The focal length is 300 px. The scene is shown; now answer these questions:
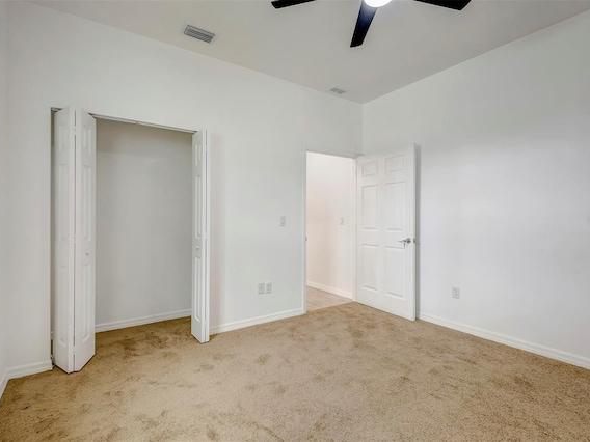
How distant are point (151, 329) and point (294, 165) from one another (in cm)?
246

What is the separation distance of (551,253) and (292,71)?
3.10 metres

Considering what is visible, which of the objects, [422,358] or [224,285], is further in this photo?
[224,285]

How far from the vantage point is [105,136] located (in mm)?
3173

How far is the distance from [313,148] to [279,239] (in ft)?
4.13

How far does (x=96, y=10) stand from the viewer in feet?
7.86

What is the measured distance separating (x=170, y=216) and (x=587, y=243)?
13.3 feet

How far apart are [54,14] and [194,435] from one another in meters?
3.25

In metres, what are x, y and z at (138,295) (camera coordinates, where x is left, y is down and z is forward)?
(1.78, 0.85, 3.38)

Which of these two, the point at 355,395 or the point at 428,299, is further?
the point at 428,299

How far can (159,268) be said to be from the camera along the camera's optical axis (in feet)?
11.5

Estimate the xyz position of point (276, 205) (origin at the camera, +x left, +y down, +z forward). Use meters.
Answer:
(0.22, -0.18, 3.53)

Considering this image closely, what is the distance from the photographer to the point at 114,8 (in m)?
2.37

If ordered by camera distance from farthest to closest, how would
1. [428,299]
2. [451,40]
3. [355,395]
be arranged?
1. [428,299]
2. [451,40]
3. [355,395]

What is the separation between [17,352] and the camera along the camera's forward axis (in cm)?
223

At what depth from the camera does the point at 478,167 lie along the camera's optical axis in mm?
3133

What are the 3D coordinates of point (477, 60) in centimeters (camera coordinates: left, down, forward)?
(-189, -167, 312)

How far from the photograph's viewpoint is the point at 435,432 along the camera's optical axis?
168 centimetres

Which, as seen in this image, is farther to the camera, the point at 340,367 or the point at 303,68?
the point at 303,68

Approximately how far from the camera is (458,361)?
2529 millimetres

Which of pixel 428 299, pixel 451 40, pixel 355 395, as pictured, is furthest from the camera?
pixel 428 299

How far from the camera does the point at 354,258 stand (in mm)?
4326

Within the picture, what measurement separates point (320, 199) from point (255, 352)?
3027 mm
